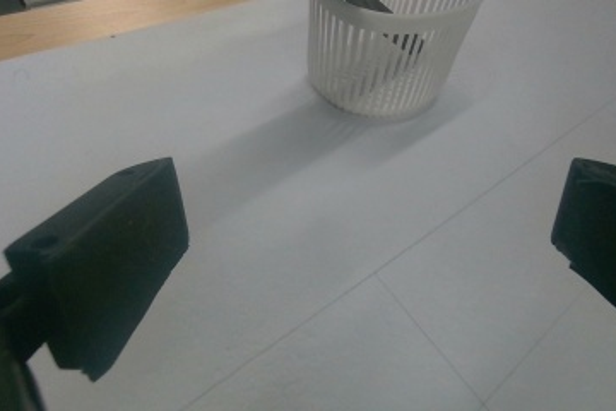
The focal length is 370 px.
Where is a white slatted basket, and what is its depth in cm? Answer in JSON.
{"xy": [382, 55], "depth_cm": 25.3}
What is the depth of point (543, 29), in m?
0.43
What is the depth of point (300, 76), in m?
0.33
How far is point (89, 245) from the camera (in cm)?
5.9
